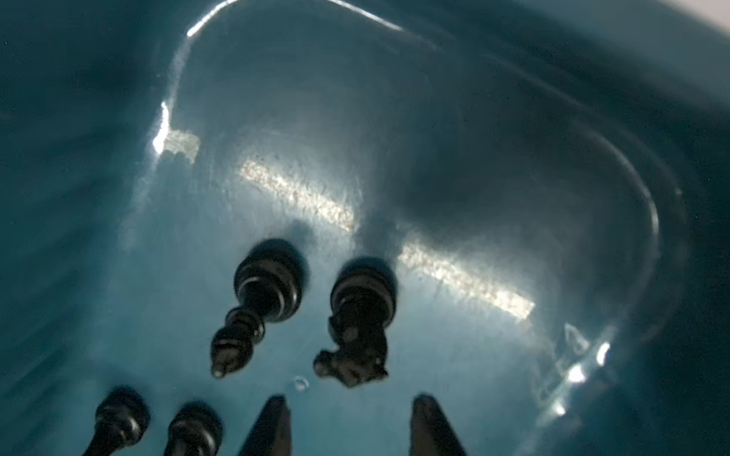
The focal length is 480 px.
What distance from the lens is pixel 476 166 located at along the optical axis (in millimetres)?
116

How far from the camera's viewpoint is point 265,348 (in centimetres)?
15.2

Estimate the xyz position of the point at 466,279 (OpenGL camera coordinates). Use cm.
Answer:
(2.6, -1.2, -12.9)

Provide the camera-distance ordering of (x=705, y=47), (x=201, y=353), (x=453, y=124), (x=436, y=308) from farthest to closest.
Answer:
(x=201, y=353) → (x=436, y=308) → (x=453, y=124) → (x=705, y=47)

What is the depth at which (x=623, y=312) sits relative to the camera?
0.124 metres

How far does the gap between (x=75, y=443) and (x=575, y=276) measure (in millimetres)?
180

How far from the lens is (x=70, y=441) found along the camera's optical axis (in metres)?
0.183

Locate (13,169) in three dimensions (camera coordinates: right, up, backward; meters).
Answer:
(-0.074, 0.012, -0.097)

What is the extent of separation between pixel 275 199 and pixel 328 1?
0.051 m

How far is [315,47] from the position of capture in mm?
110

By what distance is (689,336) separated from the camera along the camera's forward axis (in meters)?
0.112

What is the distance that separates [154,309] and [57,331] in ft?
0.093

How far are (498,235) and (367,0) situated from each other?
6.2 cm

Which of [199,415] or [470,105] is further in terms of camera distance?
[199,415]

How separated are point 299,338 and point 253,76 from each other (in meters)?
0.074

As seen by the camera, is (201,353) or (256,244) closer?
(256,244)

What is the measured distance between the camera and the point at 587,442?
0.136 m

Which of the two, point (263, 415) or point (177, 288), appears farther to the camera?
point (177, 288)

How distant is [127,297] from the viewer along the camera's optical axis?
0.503 feet

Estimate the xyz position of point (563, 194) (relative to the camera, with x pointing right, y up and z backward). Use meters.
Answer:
(0.046, 0.008, -0.114)

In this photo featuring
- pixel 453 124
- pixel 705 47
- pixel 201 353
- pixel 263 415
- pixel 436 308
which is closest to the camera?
pixel 705 47

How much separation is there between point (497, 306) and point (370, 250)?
36 mm

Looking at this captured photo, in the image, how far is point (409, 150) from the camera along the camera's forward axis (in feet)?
0.384
